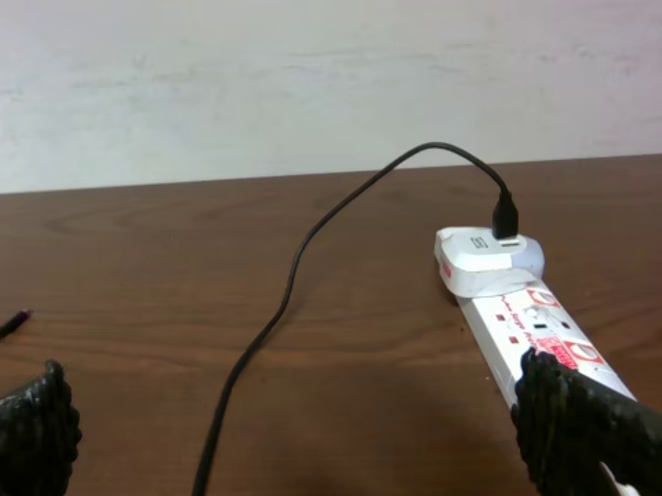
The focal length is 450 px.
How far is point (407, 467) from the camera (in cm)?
24.9
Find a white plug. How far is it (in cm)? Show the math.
Pixel: (490, 266)
Edge pixels: (489, 229), (489, 295)
Size in the image = 295 − 229 = 66 px
Physical size ≈ 5.1 cm
Depth = focal length × physical size / size in the image = 450 × 5.1 / 66 = 34.8 cm
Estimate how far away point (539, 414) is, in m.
0.088
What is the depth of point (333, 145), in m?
0.580
